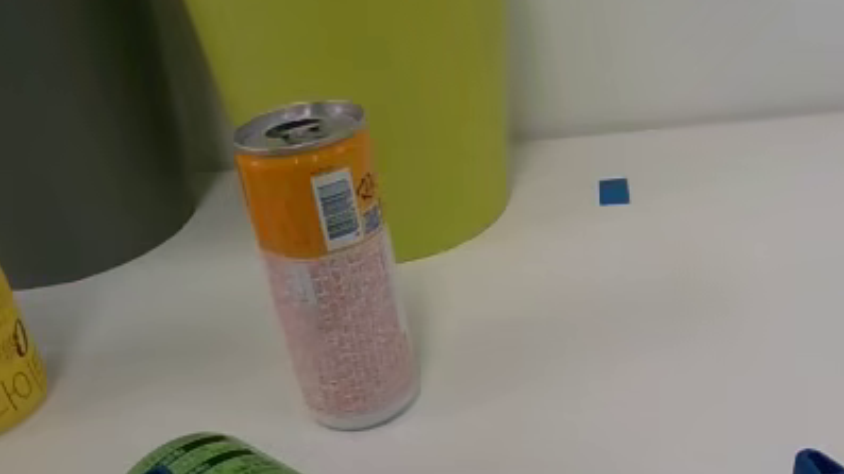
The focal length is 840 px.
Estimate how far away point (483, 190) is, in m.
0.50
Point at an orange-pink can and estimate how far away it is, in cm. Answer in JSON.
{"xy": [330, 260], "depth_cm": 31.9}
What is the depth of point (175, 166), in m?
0.56
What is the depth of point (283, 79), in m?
0.43
